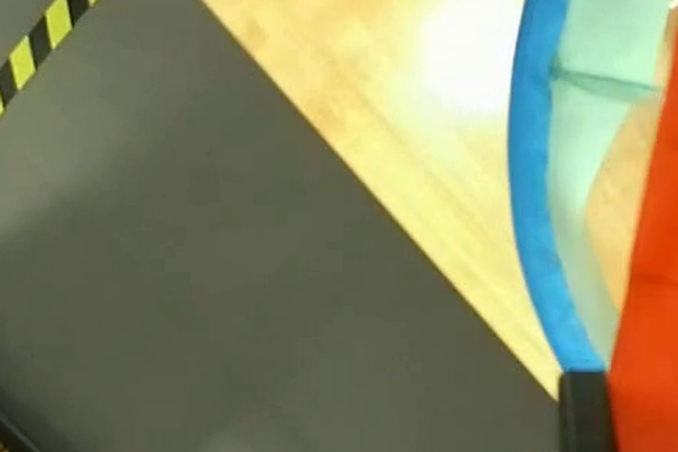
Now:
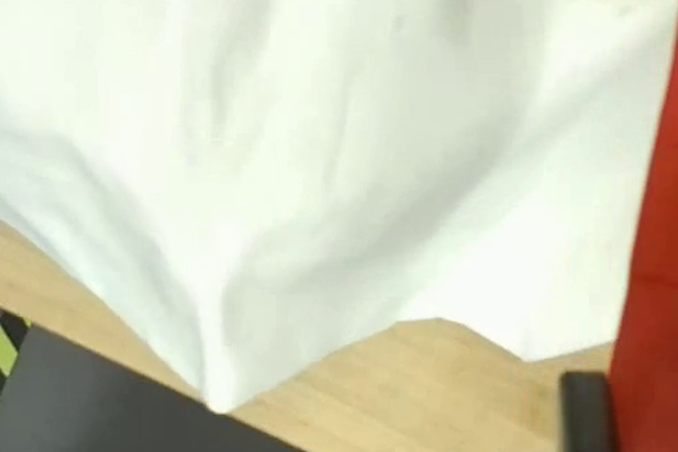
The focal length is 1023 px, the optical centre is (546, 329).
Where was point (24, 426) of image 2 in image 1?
[22, 149]
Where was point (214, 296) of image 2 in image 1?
out of view
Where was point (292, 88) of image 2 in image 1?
out of view
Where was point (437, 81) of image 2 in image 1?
out of view
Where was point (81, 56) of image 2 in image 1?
out of view
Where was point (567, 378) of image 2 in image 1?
on the gripper
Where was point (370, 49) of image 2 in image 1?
out of view
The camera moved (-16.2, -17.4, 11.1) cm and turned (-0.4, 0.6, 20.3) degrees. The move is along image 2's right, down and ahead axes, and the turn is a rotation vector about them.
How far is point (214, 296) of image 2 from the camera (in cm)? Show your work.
In image 1: out of view, so can't triangulate
Depth by eye ≈ 30.0 cm
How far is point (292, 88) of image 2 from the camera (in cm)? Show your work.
In image 1: out of view, so can't triangulate
Depth by eye ≈ 28.4 cm
